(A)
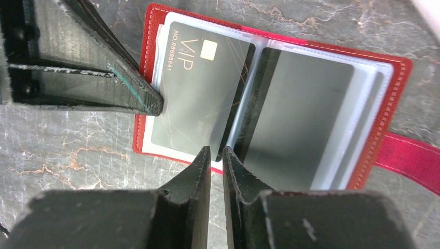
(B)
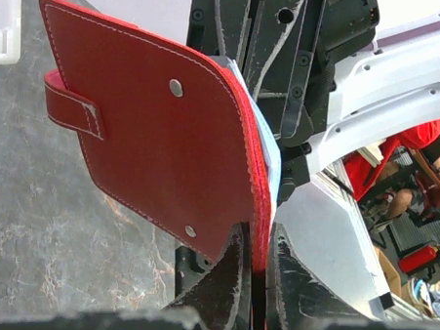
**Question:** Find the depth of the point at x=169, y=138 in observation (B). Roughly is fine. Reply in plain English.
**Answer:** The camera is 16 centimetres from the point at x=169, y=138 in observation (B).

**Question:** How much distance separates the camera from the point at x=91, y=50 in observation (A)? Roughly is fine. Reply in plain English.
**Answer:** The camera is 13 centimetres from the point at x=91, y=50 in observation (A).

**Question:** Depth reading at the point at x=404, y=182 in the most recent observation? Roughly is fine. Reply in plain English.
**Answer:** Depth: 334 centimetres.

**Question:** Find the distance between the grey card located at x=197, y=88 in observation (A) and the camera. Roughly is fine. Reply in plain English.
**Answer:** About 15 centimetres.

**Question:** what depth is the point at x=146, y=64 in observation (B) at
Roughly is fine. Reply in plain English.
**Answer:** That's 15 centimetres.

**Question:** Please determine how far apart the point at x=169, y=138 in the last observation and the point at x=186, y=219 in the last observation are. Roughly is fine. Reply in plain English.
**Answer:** ~4 centimetres

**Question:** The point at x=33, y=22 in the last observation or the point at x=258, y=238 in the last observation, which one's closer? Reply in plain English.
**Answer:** The point at x=258, y=238 in the last observation is nearer.

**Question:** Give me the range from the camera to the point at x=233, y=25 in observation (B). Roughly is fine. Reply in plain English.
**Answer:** I'd say 21 centimetres.

